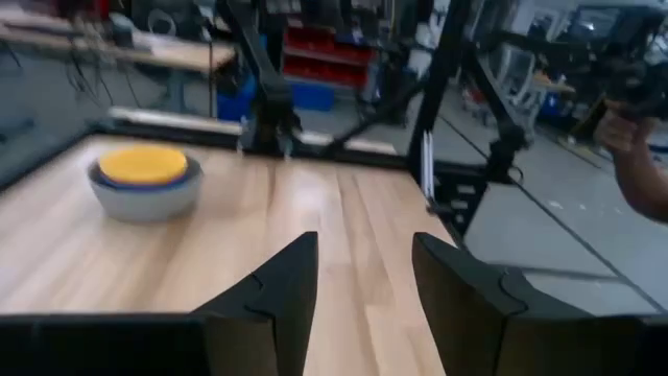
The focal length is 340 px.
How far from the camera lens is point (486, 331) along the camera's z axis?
0.06 m

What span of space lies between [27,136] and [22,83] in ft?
4.36

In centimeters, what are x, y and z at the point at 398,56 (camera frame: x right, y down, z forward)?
(71.3, -155.7, 391.2)

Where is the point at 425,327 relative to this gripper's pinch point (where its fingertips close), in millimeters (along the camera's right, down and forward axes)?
(102, 154, 317)

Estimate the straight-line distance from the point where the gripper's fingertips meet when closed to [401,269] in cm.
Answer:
43.1

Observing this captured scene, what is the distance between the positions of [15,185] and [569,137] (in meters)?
5.50

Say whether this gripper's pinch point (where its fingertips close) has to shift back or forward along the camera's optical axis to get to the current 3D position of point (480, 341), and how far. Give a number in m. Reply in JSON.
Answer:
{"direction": "back", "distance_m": 0.043}

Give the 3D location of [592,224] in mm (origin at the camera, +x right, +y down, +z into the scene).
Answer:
(2118, 272, 2772)

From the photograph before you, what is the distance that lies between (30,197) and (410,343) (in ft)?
1.95

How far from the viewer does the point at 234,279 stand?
1.451 feet

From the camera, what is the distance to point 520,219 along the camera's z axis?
103.29 inches

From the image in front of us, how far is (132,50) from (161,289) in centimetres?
205.4

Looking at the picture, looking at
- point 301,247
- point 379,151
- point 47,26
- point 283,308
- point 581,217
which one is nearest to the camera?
point 283,308

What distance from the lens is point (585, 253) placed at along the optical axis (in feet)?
7.70

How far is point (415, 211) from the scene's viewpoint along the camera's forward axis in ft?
2.26

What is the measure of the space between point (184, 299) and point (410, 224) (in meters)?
0.41

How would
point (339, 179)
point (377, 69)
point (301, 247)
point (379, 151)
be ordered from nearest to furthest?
1. point (301, 247)
2. point (339, 179)
3. point (379, 151)
4. point (377, 69)

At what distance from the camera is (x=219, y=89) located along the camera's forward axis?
2.43 meters

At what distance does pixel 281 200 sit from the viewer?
2.081 feet

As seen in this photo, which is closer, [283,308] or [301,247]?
[283,308]

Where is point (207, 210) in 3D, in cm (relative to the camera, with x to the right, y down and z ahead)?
(-21.7, 3.2, 56.6)

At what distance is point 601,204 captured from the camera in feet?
10.50

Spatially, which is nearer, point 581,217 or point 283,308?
point 283,308

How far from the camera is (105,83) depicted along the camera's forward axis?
2.40m

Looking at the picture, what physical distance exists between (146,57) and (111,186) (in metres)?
1.83

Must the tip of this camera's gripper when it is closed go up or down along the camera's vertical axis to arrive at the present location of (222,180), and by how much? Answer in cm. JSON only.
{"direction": "up", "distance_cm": 4.1}

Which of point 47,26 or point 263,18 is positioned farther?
point 47,26
